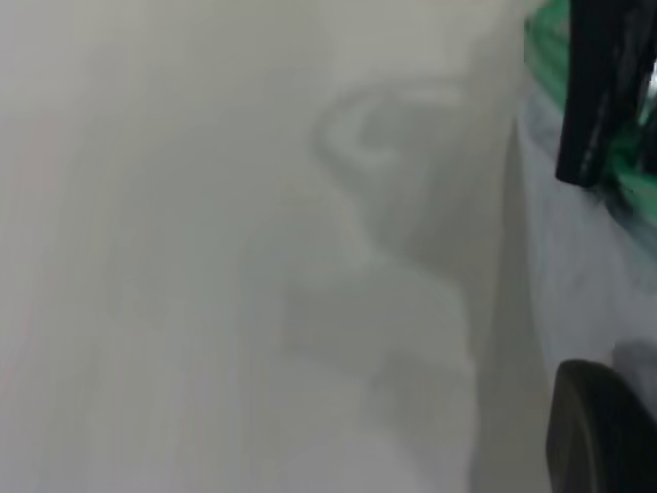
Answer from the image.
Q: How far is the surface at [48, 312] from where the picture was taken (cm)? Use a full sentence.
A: The distance from the camera to the surface at [48, 312] is 28.8 centimetres.
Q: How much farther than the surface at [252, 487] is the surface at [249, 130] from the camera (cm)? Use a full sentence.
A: Taking the surface at [252, 487] as the reference, the surface at [249, 130] is farther away by 5.4 centimetres.
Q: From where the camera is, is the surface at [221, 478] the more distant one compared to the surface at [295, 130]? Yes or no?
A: No.
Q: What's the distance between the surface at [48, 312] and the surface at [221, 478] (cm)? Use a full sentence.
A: From the surface at [48, 312] to the surface at [221, 478] it is 10.0 centimetres.
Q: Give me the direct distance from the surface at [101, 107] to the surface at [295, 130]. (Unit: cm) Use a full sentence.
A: The distance separating the surface at [101, 107] and the surface at [295, 130] is roughly 8.9 centimetres.
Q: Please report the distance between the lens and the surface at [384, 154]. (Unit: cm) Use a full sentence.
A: By my estimate, the surface at [384, 154] is 29.0 centimetres from the camera.
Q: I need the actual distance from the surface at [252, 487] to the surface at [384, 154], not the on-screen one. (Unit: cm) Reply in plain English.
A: Straight-line distance, the surface at [252, 487] to the surface at [384, 154]: 14.0 centimetres.
